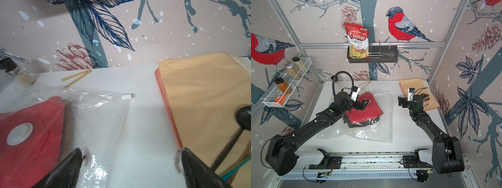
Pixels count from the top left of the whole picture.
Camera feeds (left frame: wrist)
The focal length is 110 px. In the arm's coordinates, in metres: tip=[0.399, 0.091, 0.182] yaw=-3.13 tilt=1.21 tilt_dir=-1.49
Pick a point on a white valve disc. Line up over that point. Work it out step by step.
White valve disc: at (19, 133)
Spot straight below the gripper: (144, 177)
Error right in the image ≈ -0.293 m
Error up in the image ≈ 0.075 m
Image right, in the arm's axes = (cos(yaw), sin(yaw)) = (cos(-3.13), sin(-3.13)) = (-1.000, -0.012)
Image up, in the arm's axes = (-sin(yaw), cos(yaw)) = (0.012, -1.000)
Move = error right × image right + error up × image up = -0.293 × (-1.000, -0.012) + 0.075 × (0.012, -1.000) = (0.294, -0.071) m
New position = tip + move = (0.399, 0.091) + (0.294, -0.071) = (0.693, 0.020) m
Length of the move = √(0.294² + (-0.071)²) = 0.302 m
Lined up to begin with (within 0.02 m)? 0.302 ≥ 0.02, so no
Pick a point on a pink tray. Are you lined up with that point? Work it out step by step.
Pink tray: at (166, 105)
Spot straight below the gripper: (144, 177)
Error right in the image ≈ 0.079 m
Error up in the image ≈ 0.157 m
Image right, in the arm's axes = (cos(yaw), sin(yaw)) = (cos(-3.13), sin(-3.13)) = (-1.000, -0.012)
Image up, in the arm's axes = (-sin(yaw), cos(yaw)) = (0.012, -1.000)
Move = error right × image right + error up × image up = 0.079 × (-1.000, -0.012) + 0.157 × (0.012, -1.000) = (-0.077, -0.158) m
New position = tip + move = (0.399, 0.091) + (-0.077, -0.158) = (0.322, -0.067) m
Length of the move = √((-0.077)² + (-0.158)²) = 0.176 m
Lined up (within 0.02 m)? 0.176 ≥ 0.02, so no
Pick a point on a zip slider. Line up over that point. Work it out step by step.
Zip slider: at (126, 96)
Spot straight below the gripper: (144, 177)
Error right in the image ≈ -0.042 m
Error up in the image ≈ 0.207 m
Image right, in the arm's axes = (cos(yaw), sin(yaw)) = (cos(-3.13), sin(-3.13)) = (-1.000, -0.012)
Image up, in the arm's axes = (-sin(yaw), cos(yaw)) = (0.012, -1.000)
Move = error right × image right + error up × image up = -0.042 × (-1.000, -0.012) + 0.207 × (0.012, -1.000) = (0.044, -0.206) m
New position = tip + move = (0.399, 0.091) + (0.044, -0.206) = (0.443, -0.115) m
Length of the move = √(0.044² + (-0.206)²) = 0.211 m
Lined up to begin with (within 0.02 m)? 0.211 ≥ 0.02, so no
